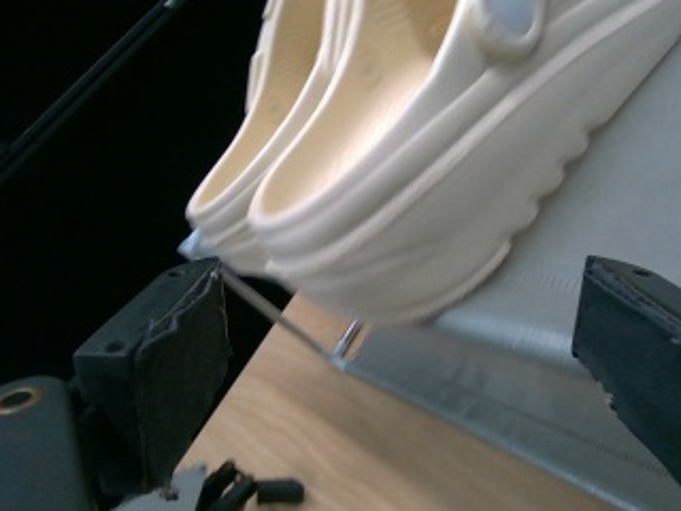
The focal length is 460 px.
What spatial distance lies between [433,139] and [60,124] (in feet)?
3.605

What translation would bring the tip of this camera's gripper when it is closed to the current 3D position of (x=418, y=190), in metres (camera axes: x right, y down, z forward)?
(0.010, -0.026, 0.030)

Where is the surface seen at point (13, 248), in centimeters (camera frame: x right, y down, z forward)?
(-66.5, -1.5, 96.9)

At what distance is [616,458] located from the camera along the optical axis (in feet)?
0.842

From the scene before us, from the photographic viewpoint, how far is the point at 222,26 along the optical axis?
3.933 ft

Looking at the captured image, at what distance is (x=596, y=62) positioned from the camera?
0.480 feet

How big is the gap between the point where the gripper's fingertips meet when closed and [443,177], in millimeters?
45

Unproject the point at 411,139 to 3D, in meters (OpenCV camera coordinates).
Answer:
(0.022, -0.035, 0.138)

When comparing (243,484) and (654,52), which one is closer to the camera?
(654,52)

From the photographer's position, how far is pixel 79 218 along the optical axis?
1.035 meters

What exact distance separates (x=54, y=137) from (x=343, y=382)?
0.899 meters

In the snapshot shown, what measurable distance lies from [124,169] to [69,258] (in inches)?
9.14

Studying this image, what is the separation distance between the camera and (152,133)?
1.114m

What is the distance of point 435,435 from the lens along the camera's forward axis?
352 mm

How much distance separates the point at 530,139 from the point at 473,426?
24.7cm

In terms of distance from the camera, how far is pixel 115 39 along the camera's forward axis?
1.071m

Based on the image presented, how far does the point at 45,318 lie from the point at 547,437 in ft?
3.426

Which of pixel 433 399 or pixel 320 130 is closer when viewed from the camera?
pixel 320 130

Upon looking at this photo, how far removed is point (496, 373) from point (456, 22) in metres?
0.276

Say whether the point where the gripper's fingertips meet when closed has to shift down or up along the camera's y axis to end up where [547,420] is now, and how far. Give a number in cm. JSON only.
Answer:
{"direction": "down", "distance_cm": 10.2}

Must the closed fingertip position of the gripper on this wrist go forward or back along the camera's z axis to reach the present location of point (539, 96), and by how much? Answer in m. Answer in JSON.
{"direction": "forward", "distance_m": 0.029}

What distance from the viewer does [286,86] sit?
292 mm

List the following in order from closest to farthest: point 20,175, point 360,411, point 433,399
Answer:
1. point 433,399
2. point 360,411
3. point 20,175

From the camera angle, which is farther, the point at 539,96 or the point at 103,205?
the point at 103,205

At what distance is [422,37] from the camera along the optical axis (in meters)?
0.218

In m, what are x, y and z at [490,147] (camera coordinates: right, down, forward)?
(0.047, -0.033, 0.142)

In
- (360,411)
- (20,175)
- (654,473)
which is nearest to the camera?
(654,473)
